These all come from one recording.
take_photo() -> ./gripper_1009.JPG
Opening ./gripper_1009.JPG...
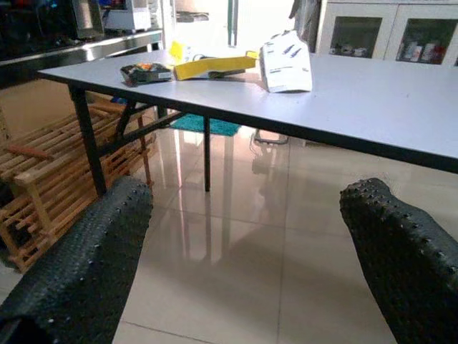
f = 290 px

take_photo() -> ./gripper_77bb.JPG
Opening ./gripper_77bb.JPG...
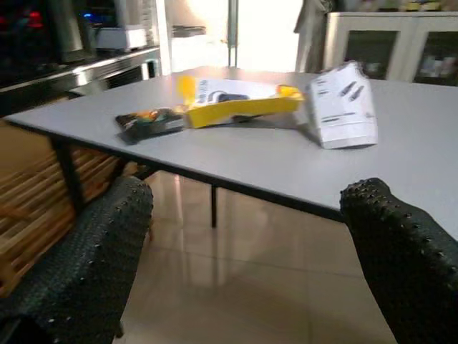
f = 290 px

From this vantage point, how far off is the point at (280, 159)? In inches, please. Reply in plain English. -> The distance from the camera to the point at (280, 159) is 14.7 in.
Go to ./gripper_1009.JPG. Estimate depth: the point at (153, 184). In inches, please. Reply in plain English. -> Relative to the camera, the point at (153, 184) sits at a depth of 56.2 in.
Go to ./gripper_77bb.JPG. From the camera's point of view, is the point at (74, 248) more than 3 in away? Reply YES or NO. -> NO.
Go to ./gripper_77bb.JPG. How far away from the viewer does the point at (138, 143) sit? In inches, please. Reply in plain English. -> The point at (138, 143) sits 16.3 in from the camera.
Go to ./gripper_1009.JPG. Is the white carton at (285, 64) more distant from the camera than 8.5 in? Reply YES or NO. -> YES.
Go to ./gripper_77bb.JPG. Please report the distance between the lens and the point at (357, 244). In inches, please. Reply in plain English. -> The distance between the lens and the point at (357, 244) is 3.6 in.
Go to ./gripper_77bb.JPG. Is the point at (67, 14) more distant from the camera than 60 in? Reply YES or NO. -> NO.
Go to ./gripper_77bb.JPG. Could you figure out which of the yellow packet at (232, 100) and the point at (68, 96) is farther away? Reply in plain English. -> Given the yellow packet at (232, 100) and the point at (68, 96), the farther one from the lens is the point at (68, 96).
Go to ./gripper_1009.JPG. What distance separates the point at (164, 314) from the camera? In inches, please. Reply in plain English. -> The point at (164, 314) is at a depth of 34.4 in.
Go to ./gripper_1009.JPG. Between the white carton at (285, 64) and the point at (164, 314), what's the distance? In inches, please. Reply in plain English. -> The real-world distance between the white carton at (285, 64) and the point at (164, 314) is approximately 30.6 in.
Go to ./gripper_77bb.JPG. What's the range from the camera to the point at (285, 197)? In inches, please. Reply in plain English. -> Relative to the camera, the point at (285, 197) sits at a depth of 12.0 in.
